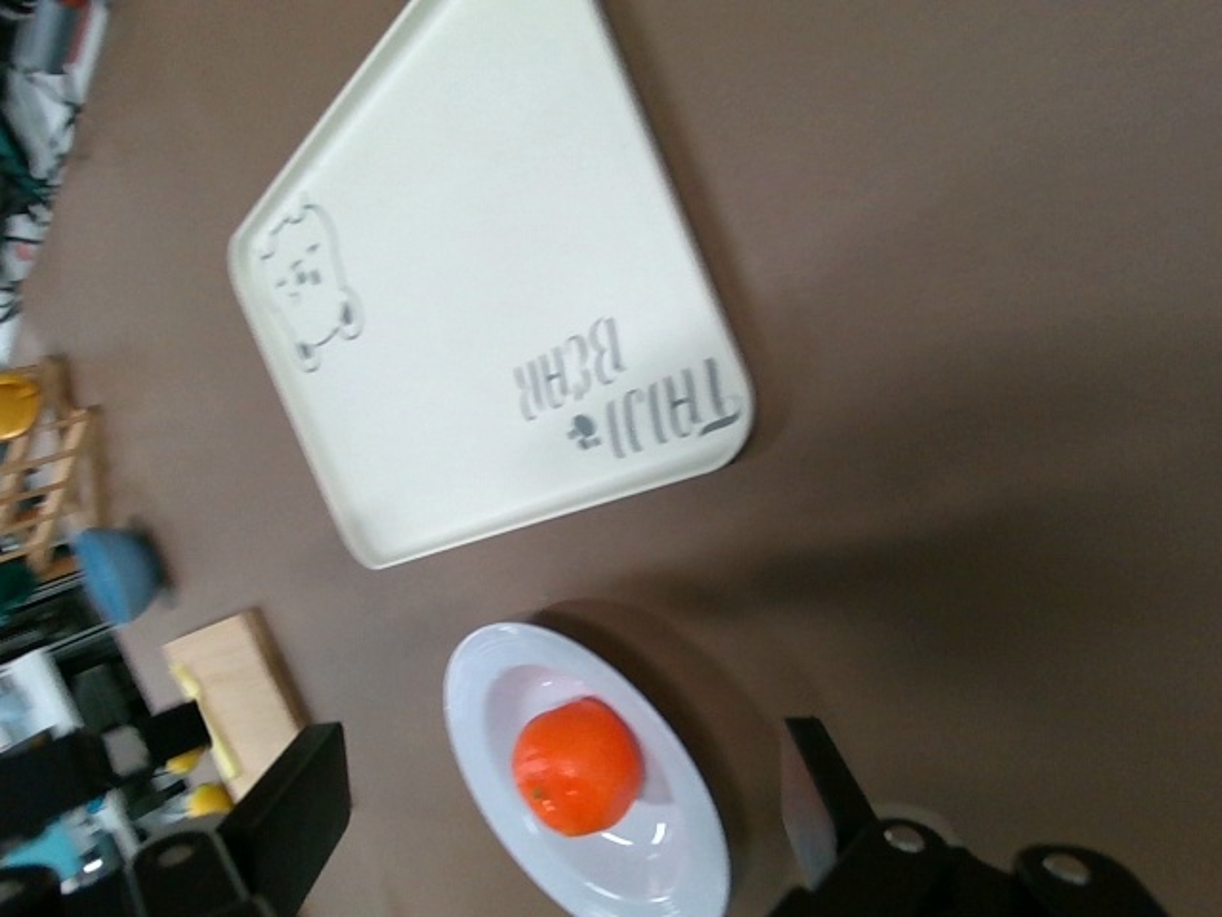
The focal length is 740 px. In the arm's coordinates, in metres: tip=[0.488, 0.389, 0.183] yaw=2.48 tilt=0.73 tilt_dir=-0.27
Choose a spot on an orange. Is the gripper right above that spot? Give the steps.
Orange: at (579, 768)
Spot straight below the gripper: (876, 477)
Offset right in the image: about -0.124 m
Offset up in the image: about -0.188 m
Image right, in the arm's axes = (cos(yaw), sin(yaw)) = (cos(2.48), sin(2.48)) = (-0.789, 0.614)
Image up, in the arm's axes = (-sin(yaw), cos(yaw)) = (-0.614, -0.789)
Move = offset right * image right + offset up * image up = -0.124 * (-0.789, 0.614) + (-0.188) * (-0.614, -0.789) = (0.213, 0.072) m
Goal = tip + move = (0.488, 0.389) + (0.213, 0.072) = (0.701, 0.461) m
Length of the move = sqrt(0.213^2 + 0.072^2) = 0.225 m
Lined up (within 0.02 m)? 0.225 >= 0.02, so no
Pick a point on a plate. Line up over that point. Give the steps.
Plate: at (655, 864)
Spot straight below the gripper: (876, 477)
Offset right in the image: about -0.094 m
Offset up in the image: about -0.266 m
Image right, in the arm's axes = (cos(yaw), sin(yaw)) = (cos(2.48), sin(2.48)) = (-0.789, 0.614)
Image up, in the arm's axes = (-sin(yaw), cos(yaw)) = (-0.614, -0.789)
Move = offset right * image right + offset up * image up = -0.094 * (-0.789, 0.614) + (-0.266) * (-0.614, -0.789) = (0.237, 0.152) m
Goal = tip + move = (0.488, 0.389) + (0.237, 0.152) = (0.725, 0.541) m
Length of the move = sqrt(0.237^2 + 0.152^2) = 0.282 m
Already lined up (within 0.02 m)? 0.282 >= 0.02, so no
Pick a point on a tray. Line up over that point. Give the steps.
Tray: at (478, 297)
Spot straight below the gripper: (876, 477)
Offset right in the image: about -0.227 m
Offset up in the image: about 0.052 m
Image right, in the arm's axes = (cos(yaw), sin(yaw)) = (cos(2.48), sin(2.48)) = (-0.789, 0.614)
Image up, in the arm's axes = (-sin(yaw), cos(yaw)) = (-0.614, -0.789)
Move = offset right * image right + offset up * image up = -0.227 * (-0.789, 0.614) + 0.052 * (-0.614, -0.789) = (0.147, -0.180) m
Goal = tip + move = (0.488, 0.389) + (0.147, -0.180) = (0.635, 0.209) m
Length of the move = sqrt(0.147^2 + (-0.180)^2) = 0.232 m
Already lined up (within 0.02 m)? 0.232 >= 0.02, so no
